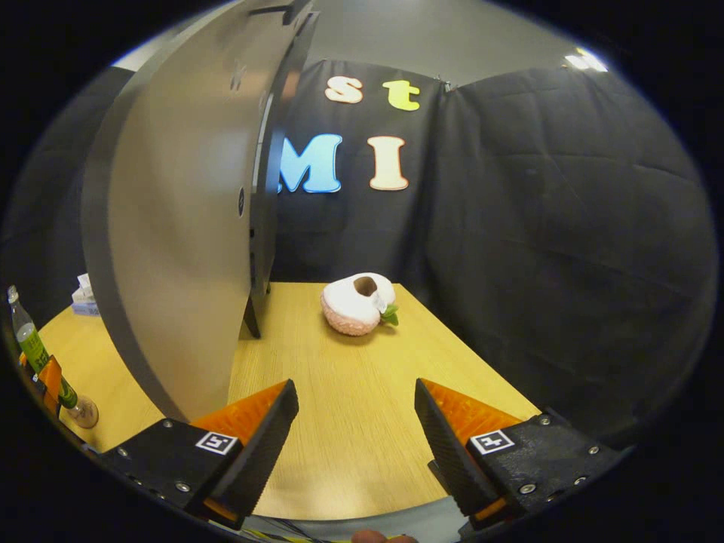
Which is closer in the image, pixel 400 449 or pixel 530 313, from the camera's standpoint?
pixel 400 449

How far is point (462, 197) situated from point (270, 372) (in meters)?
0.943

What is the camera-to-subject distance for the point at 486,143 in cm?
76.3

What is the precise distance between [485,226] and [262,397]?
90.5cm

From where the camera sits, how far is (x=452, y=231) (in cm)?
93.0

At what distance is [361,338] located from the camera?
50.6 cm

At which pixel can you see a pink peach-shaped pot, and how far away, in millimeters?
[356,303], 473 millimeters

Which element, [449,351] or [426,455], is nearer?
[426,455]

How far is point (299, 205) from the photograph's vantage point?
824 millimetres

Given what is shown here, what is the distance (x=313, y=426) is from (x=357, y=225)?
2.555ft

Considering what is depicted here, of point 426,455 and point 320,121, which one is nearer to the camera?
point 426,455

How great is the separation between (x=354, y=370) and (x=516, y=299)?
621mm

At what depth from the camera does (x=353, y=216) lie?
2.936ft

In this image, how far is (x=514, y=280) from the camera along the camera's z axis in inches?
27.75

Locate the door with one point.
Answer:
(175, 248)

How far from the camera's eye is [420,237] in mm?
998

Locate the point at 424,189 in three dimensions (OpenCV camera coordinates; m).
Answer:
(0.268, -0.400, 0.964)

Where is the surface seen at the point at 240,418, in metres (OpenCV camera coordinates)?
(-0.060, 0.083, 0.088)

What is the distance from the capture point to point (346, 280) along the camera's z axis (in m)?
0.525
